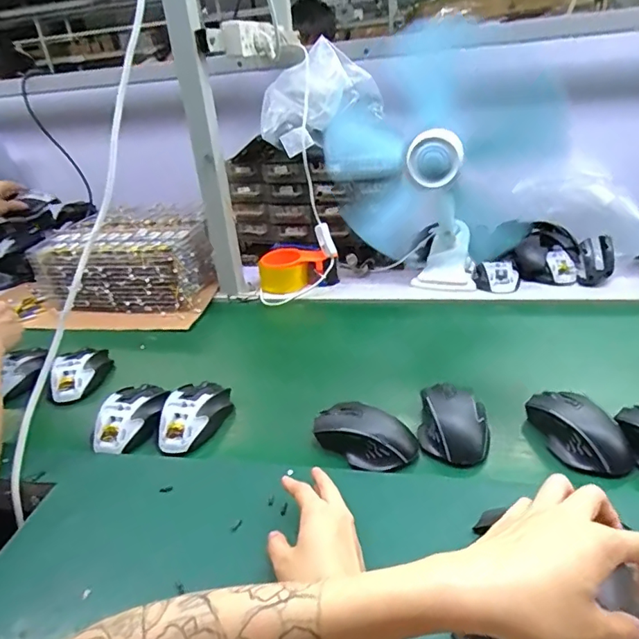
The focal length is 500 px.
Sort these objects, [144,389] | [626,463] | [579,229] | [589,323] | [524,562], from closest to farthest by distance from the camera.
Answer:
[524,562] < [626,463] < [144,389] < [589,323] < [579,229]

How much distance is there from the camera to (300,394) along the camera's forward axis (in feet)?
2.363

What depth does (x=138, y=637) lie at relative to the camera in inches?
11.22

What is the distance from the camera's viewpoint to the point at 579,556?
267 mm

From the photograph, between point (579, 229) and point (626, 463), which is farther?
point (579, 229)

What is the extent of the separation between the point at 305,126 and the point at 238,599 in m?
0.748

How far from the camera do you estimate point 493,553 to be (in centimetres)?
27.9

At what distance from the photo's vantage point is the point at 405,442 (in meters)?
0.533

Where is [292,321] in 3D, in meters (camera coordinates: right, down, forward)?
(-0.046, 0.004, 0.842)

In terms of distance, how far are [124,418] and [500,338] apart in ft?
1.761

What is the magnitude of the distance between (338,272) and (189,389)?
1.366 feet

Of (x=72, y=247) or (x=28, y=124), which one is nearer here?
(x=72, y=247)

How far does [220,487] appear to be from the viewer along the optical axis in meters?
0.539

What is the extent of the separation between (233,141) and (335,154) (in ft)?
0.938

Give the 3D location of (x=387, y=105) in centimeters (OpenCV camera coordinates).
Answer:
(12.0, -37.5, 87.4)

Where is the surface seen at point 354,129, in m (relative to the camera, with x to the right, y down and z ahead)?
(0.060, -0.322, 0.848)

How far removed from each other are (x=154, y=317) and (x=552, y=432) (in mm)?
668

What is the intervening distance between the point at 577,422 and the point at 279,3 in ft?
3.318

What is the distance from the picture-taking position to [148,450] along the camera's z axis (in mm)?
587

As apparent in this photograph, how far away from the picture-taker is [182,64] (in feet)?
2.264

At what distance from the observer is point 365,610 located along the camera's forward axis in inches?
10.21

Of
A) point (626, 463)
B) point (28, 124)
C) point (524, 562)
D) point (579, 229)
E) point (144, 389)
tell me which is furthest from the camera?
point (28, 124)

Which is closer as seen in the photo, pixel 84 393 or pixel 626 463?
pixel 626 463
